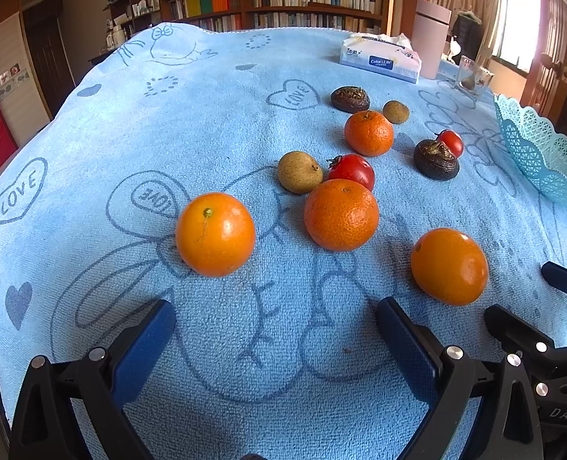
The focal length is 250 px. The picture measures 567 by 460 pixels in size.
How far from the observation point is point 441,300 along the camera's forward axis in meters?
0.10

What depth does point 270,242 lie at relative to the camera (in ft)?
0.43

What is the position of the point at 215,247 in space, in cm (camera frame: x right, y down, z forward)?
(-2.7, 0.7, 9.5)

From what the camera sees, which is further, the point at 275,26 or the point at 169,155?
the point at 275,26

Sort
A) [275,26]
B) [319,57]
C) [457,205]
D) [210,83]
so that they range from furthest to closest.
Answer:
[275,26] → [319,57] → [210,83] → [457,205]

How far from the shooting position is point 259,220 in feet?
0.46

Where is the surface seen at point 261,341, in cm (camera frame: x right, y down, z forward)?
(-0.9, 4.8, 9.8)

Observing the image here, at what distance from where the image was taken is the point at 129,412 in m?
0.07

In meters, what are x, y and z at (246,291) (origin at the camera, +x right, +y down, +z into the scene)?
(-0.017, 0.029, 0.113)

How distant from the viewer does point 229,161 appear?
172 mm

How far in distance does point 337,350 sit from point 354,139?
14.5 cm

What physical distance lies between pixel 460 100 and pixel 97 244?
1.611ft

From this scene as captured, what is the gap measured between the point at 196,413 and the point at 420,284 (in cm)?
11.8

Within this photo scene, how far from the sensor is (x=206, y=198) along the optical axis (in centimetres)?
9.8

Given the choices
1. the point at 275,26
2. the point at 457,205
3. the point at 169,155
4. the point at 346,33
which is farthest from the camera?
the point at 275,26

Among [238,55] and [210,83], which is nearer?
[210,83]

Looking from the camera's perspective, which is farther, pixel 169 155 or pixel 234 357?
pixel 169 155

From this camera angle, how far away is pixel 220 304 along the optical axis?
4.28 inches

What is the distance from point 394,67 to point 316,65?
121 millimetres

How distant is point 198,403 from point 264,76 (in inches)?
13.18

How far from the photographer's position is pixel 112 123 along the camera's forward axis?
20.2 cm

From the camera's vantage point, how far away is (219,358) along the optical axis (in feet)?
0.31

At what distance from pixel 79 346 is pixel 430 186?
253 millimetres
